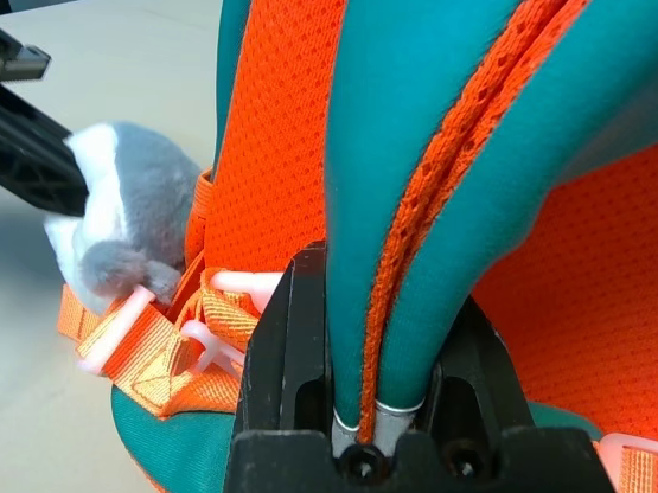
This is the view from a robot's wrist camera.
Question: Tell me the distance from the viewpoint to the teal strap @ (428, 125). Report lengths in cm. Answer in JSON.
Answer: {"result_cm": 6.1}

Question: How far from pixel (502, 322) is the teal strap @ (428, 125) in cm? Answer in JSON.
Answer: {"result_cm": 8.0}

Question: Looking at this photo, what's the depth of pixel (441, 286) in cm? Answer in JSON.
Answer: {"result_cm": 7.0}

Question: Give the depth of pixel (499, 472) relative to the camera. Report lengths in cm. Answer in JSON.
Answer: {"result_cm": 6.2}

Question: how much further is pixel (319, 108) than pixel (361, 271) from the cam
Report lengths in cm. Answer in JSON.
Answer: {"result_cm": 5.1}

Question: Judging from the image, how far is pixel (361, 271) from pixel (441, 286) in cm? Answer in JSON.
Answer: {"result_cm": 1.2}

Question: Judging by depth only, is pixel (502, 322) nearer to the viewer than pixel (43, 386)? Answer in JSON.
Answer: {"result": true}

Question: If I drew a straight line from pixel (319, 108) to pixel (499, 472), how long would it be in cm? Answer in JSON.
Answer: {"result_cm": 9.4}

